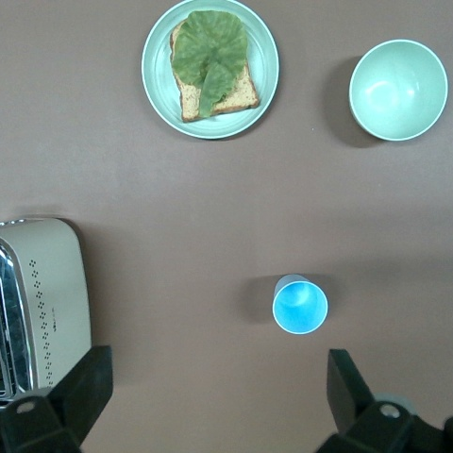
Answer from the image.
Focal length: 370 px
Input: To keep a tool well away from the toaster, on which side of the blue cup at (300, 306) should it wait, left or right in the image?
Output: Right
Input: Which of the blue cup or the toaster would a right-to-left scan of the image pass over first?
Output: The blue cup
